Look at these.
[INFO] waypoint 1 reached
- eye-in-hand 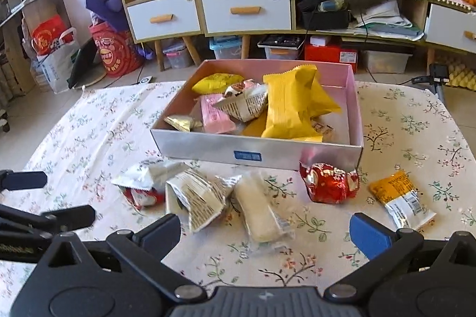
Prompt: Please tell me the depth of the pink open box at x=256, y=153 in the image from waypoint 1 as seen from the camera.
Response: The pink open box at x=256, y=153 in the image from waypoint 1 is at a depth of 29 cm.

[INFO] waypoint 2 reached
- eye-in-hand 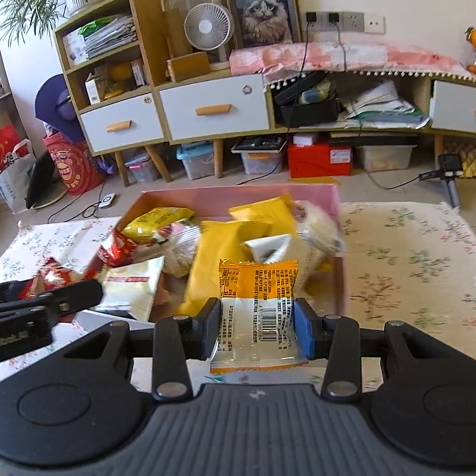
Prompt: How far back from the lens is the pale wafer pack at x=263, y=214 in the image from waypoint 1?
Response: From where the picture was taken, the pale wafer pack at x=263, y=214 in the image from waypoint 1 is about 23 cm away.

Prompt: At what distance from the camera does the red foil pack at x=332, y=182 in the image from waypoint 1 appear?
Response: The image puts the red foil pack at x=332, y=182 in the image from waypoint 1 at a depth of 26 cm.

